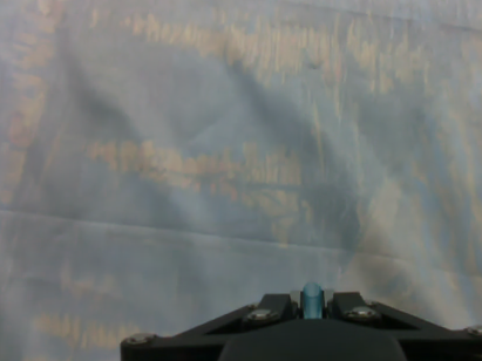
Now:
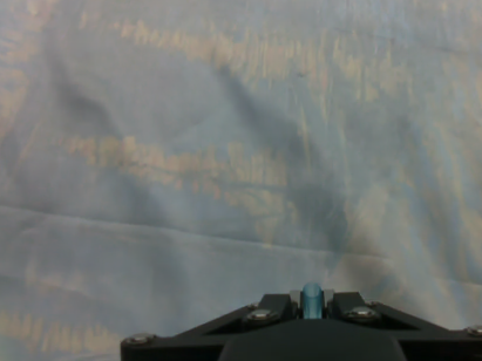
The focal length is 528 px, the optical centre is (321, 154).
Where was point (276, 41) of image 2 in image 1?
[287, 30]
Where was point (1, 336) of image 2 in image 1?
[46, 336]
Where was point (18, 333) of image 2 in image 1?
[60, 332]
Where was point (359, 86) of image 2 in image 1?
[373, 76]
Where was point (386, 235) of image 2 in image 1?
[397, 232]
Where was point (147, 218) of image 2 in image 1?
[169, 222]
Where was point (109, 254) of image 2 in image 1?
[136, 258]
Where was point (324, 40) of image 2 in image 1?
[337, 26]
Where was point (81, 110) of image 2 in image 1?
[99, 114]
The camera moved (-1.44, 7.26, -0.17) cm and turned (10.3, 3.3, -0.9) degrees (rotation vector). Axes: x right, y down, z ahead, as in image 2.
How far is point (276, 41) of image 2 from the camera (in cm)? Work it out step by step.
In image 1: (287, 30)
Lens distortion: small
Corrected for the turn = (287, 30) rotated by (-10.3, -3.3, 0.9) degrees = (259, 126)
Parallax in y = 126 - 41 = 85 px
Pixels from centre = 126 - 154 = -28 px
Depth = (focal length · move down - pixels from centre · move ahead) / parallax = (528 · 7.26 - (-28) · (-0.17)) / 85 = (3833.28 - 4.76) / 85 = 3828.52 / 85 = 45.0 cm
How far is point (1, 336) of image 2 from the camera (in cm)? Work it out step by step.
In image 1: (46, 336)
Lens distortion: small
Corrected for the turn = (46, 336) rotated by (-10.3, -3.3, 0.9) degrees = (-24, 454)
Parallax in y = 454 - 336 = 118 px
Pixels from centre = 454 - 154 = 300 px
Depth = (focal length · move down - pixels from centre · move ahead) / parallax = (528 · 7.26 - 300 · (-0.17)) / 118 = (3833.28 - (-51)) / 118 = 3884.28 / 118 = 32.9 cm
